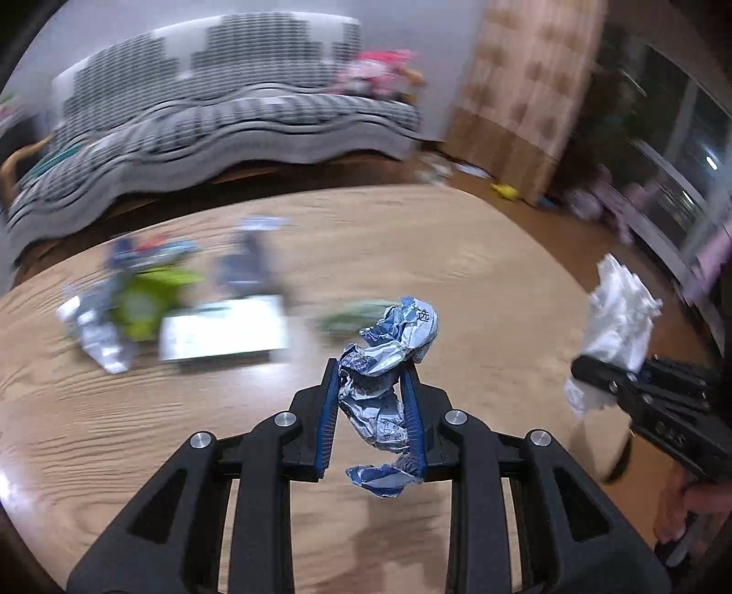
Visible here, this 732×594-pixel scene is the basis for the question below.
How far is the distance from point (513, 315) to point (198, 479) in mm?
331

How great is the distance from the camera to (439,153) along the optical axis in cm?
197.5

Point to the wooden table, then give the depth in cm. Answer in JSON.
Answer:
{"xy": [479, 273], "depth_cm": 34.0}

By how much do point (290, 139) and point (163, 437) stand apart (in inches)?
33.13

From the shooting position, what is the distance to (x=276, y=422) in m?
0.074

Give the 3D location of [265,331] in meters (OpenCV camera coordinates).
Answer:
(-0.086, 0.030, 0.225)

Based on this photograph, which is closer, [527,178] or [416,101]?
[416,101]

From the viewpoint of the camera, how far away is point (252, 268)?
0.239 metres

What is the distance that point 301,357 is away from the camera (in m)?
0.229

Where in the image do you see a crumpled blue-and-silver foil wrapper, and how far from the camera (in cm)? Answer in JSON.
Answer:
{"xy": [390, 387], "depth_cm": 10.6}

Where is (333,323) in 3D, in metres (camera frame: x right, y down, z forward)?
(-0.029, 0.024, 0.242)

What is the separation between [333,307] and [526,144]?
6.391 feet

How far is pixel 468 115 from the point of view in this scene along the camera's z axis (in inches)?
66.67

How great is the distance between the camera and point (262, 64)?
34.60 inches

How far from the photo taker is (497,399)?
0.226 metres

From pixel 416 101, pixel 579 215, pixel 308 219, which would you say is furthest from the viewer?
pixel 579 215

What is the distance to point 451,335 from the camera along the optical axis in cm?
26.8

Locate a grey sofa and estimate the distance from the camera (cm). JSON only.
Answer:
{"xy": [219, 114], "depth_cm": 64.5}

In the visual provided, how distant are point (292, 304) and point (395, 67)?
43.57 inches

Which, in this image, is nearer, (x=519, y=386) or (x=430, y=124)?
(x=519, y=386)
